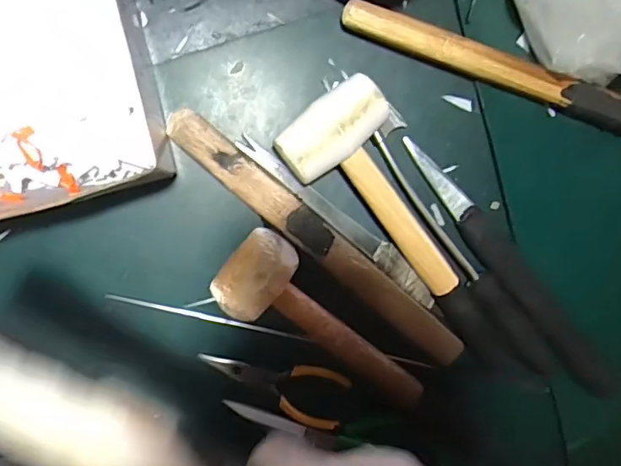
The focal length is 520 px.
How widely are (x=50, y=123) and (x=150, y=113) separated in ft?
0.218

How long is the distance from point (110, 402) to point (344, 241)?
0.704ft

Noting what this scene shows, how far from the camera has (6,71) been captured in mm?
332

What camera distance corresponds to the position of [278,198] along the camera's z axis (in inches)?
14.75

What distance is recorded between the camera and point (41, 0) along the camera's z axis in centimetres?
32.8

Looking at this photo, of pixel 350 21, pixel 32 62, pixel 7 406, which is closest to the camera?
pixel 7 406

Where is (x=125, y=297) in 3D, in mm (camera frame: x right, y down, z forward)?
(-139, 49, 389)

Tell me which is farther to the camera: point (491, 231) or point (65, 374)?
point (491, 231)

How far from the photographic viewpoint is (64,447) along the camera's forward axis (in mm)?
201

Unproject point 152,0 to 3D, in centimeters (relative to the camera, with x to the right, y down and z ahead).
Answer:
(-11.5, -16.8, 37.4)

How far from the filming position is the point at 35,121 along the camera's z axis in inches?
13.37

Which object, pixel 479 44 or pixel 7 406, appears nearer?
pixel 7 406

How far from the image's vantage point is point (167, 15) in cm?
37.7

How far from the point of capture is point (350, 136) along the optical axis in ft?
1.173

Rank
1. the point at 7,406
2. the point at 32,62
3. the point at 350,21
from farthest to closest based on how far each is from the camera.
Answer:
the point at 350,21 → the point at 32,62 → the point at 7,406

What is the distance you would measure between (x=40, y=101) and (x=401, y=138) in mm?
256

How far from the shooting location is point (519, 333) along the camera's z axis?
1.404ft

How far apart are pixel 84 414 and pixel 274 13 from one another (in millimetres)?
303

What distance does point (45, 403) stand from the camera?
0.200m

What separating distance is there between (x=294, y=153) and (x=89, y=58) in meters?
0.147

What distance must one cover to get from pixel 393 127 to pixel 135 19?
0.205 meters

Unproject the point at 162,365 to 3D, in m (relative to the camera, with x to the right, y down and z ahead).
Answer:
(-0.112, 0.101, 0.392)

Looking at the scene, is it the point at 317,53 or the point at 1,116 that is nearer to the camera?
the point at 1,116
